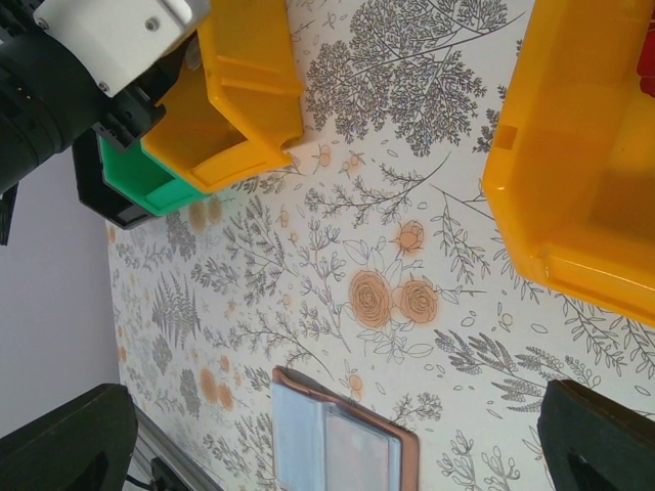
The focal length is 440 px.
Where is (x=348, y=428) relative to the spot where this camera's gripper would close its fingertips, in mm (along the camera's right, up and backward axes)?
(12, -92, -207)

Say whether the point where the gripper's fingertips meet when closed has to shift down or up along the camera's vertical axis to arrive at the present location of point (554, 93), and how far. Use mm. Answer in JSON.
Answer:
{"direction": "up", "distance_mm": 83}

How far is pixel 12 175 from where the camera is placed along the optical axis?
0.743 ft

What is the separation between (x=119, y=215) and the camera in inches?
21.49

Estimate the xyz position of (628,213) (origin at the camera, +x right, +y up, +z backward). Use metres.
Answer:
(0.124, 0.013, -0.178)

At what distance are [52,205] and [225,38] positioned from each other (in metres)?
0.592

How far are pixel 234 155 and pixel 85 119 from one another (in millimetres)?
100

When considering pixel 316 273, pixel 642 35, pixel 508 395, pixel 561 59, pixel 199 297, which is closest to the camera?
pixel 561 59

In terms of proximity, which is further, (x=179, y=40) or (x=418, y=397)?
(x=418, y=397)

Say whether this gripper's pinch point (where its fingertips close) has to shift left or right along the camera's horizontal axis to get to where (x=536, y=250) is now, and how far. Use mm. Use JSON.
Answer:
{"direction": "right", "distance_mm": 76}

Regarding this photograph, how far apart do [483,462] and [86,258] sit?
2.395 ft

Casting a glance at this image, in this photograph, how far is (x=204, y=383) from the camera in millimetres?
508

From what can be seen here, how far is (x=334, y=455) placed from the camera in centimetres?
32.2

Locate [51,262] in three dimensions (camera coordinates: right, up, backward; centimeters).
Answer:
(-45.6, -2.8, -72.7)

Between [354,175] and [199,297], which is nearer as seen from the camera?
[354,175]

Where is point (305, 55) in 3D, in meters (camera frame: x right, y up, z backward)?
(-0.016, 0.138, -0.321)

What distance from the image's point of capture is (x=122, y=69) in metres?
0.240

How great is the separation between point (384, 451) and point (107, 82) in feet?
0.915

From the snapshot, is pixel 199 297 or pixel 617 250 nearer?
pixel 617 250

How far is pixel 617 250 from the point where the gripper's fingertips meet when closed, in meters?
0.125

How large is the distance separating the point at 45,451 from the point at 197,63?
0.363 meters

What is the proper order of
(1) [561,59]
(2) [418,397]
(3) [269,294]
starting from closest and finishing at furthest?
(1) [561,59] < (2) [418,397] < (3) [269,294]

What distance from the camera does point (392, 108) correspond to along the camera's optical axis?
0.874 feet

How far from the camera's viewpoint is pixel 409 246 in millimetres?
267

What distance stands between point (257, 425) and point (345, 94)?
318 mm

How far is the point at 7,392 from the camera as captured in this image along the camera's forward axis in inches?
27.50

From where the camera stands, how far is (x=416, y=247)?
263mm
